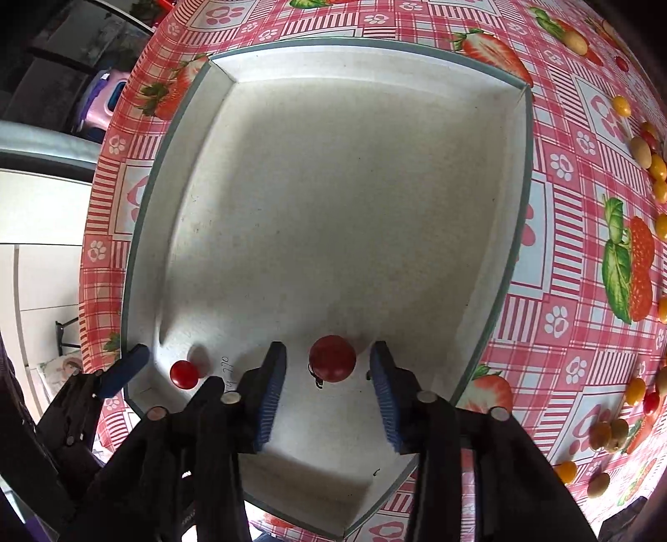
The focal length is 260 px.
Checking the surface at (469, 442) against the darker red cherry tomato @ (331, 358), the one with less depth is the surface at (469, 442).
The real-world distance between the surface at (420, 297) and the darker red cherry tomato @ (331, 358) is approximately 5 cm.
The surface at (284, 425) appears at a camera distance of 15 cm.
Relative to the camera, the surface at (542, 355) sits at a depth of 10 cm.
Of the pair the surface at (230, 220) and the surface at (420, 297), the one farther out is the surface at (230, 220).
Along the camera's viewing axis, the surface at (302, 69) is 13 cm out.
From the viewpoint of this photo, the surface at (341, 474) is 14 cm away.
